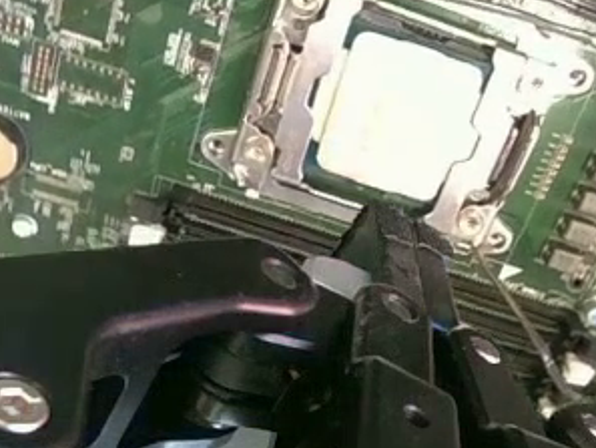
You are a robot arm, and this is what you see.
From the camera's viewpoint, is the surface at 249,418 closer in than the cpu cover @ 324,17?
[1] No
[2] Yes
2

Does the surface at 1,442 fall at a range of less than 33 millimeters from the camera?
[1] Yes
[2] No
2

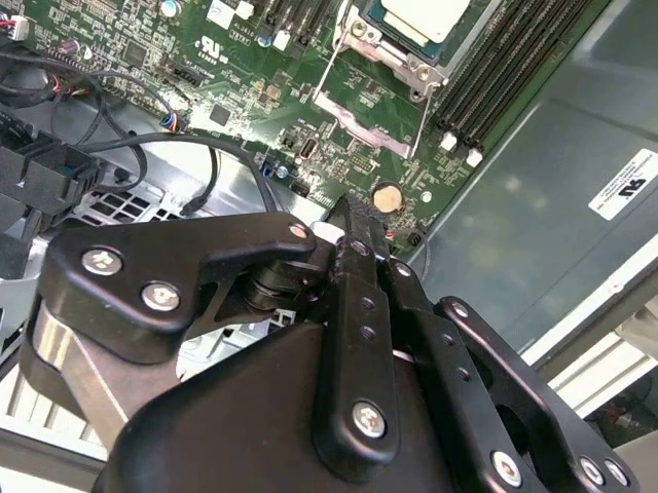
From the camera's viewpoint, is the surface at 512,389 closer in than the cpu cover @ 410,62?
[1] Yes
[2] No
1

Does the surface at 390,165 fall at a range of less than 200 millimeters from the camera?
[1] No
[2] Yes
1

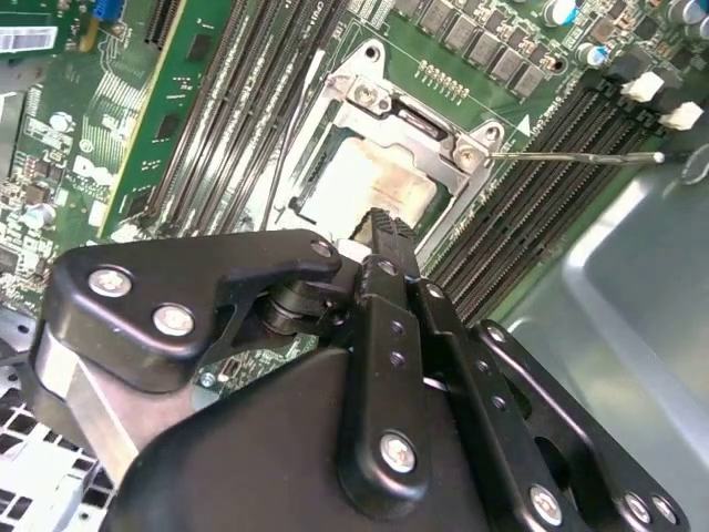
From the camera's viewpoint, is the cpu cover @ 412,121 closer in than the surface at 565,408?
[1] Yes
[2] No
2

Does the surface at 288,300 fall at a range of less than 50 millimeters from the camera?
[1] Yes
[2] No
2

